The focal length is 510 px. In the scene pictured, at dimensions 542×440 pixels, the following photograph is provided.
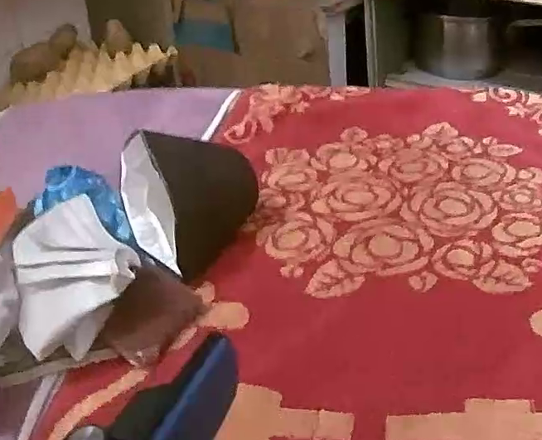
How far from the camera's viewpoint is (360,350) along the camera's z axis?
24.5cm

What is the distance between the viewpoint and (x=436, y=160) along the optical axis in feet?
1.221

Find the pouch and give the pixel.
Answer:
(84, 192)

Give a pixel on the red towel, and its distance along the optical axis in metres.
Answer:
[417, 229], 0.312 metres

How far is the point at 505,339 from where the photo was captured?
0.228 metres

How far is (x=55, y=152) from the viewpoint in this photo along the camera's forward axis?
487 mm

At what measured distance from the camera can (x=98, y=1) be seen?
0.964 m

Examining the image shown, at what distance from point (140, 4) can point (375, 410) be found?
0.885m

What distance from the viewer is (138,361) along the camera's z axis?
252mm

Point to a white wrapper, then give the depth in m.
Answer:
[73, 278], 0.244 m

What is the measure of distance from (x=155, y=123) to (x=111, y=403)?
12.31 inches

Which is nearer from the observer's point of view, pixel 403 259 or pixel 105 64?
pixel 403 259

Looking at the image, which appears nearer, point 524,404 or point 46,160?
point 524,404

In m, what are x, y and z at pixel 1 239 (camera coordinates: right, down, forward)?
(-0.188, 0.015, 0.314)

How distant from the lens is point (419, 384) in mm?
221

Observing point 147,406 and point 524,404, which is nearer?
point 147,406

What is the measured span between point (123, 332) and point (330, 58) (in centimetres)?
57.8

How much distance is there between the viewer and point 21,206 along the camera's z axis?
0.415 meters

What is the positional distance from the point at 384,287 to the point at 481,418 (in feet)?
0.318

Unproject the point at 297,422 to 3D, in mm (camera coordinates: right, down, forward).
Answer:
(8, 90, 218)
